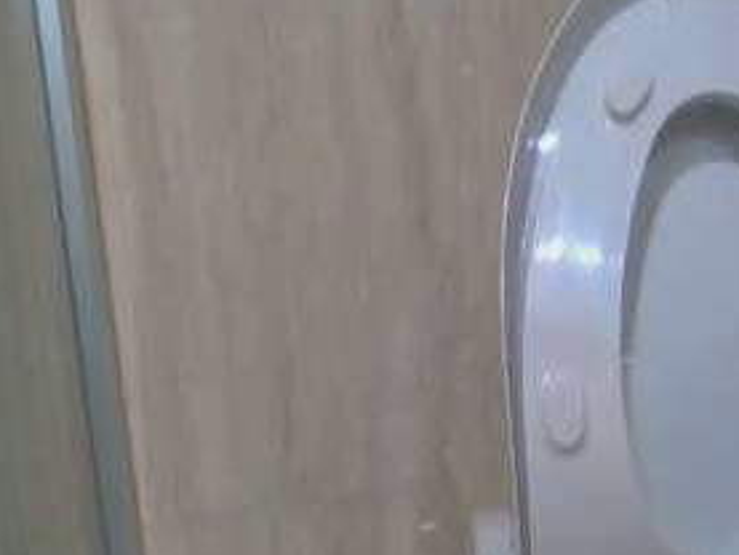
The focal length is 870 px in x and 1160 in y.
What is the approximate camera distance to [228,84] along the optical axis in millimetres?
980

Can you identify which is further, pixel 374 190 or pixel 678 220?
pixel 374 190

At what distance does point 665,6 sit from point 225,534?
2.094ft

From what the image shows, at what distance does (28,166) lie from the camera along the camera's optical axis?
0.943m

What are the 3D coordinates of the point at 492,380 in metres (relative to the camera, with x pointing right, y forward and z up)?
(0.142, 0.994, -0.090)

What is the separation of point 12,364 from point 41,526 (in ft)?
0.434

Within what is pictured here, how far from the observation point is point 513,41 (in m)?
0.975

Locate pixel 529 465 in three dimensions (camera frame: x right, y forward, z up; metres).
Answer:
(0.120, 0.637, -0.106)

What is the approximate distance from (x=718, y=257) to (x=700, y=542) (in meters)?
0.181

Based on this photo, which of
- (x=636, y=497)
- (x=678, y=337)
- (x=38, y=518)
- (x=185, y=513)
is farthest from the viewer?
(x=185, y=513)

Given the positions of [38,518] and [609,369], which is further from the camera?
[38,518]

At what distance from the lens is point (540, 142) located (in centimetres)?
69.4

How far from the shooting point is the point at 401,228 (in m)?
0.987

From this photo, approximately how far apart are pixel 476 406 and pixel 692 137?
38.2cm

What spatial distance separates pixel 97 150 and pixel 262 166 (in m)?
0.182

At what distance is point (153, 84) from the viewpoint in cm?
98.2

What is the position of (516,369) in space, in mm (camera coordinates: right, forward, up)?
(112, 655, -53)

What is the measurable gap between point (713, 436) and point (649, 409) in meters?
0.058

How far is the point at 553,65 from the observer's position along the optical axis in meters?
0.697

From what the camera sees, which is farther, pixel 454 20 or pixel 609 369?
pixel 454 20

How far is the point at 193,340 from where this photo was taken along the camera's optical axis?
3.268 ft

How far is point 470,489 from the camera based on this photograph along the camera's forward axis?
100.0 centimetres

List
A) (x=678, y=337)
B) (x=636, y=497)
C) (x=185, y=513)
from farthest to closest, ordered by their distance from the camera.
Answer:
(x=185, y=513) → (x=678, y=337) → (x=636, y=497)
